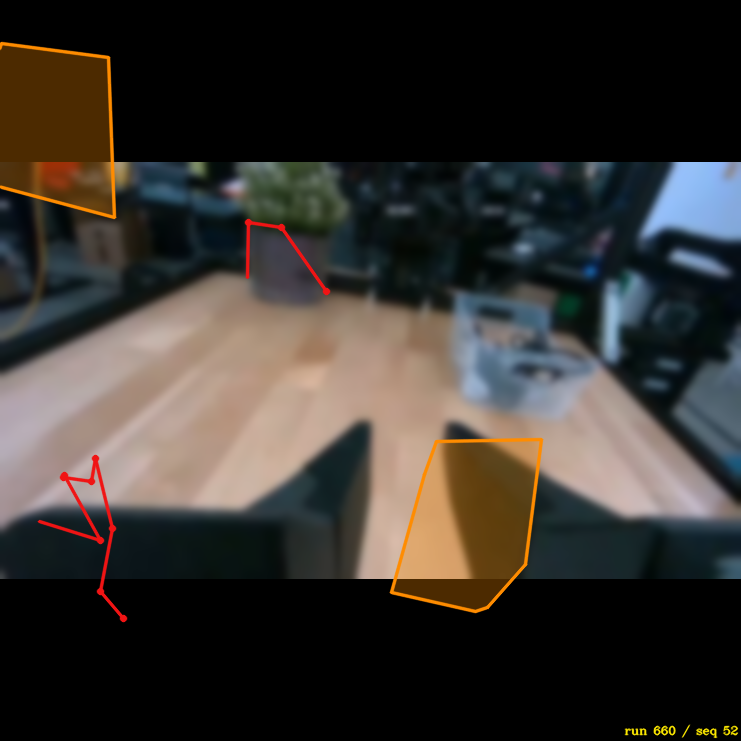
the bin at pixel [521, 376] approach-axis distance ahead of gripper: 11.2 inches
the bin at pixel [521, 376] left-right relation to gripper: right
